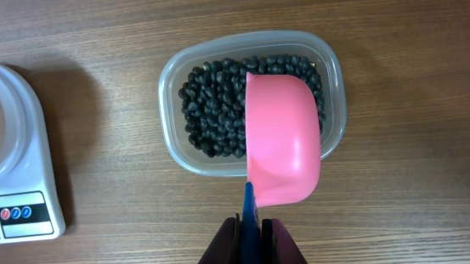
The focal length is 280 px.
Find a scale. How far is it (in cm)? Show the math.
Location: (24, 216)
Opposite edges: (25, 81), (25, 240)
Apparent span = 240 - 81 = 159 px
Real span: about 19.1 cm
Distance = focal length * real span / apparent span = 280 * 19.1 / 159 = 33.6 cm
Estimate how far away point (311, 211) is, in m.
0.31
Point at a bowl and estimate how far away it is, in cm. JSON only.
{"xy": [262, 43], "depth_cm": 24.1}
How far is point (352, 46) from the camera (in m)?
0.30
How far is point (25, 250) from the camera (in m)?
0.35
